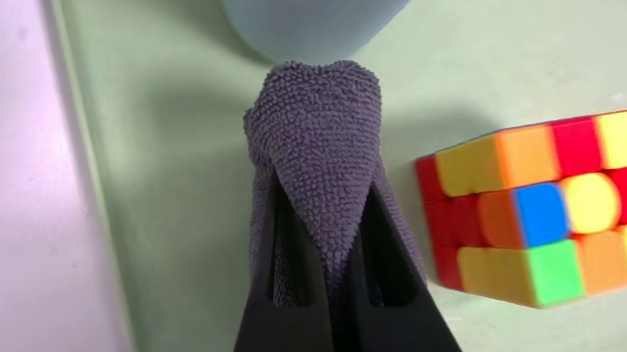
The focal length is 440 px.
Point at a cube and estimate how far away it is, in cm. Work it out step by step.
Location: (550, 223)
Edge pixels: (527, 126), (566, 302)
Apparent size = √((566 − 527)² + (302 − 126)²) = 180 px
Actual size ≈ 5.4 cm
Depth = focal length × actual size / apparent size = 440 × 5.4 / 180 = 13.2 cm
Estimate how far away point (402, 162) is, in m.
0.185
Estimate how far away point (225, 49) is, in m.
0.175
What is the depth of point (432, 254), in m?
0.184
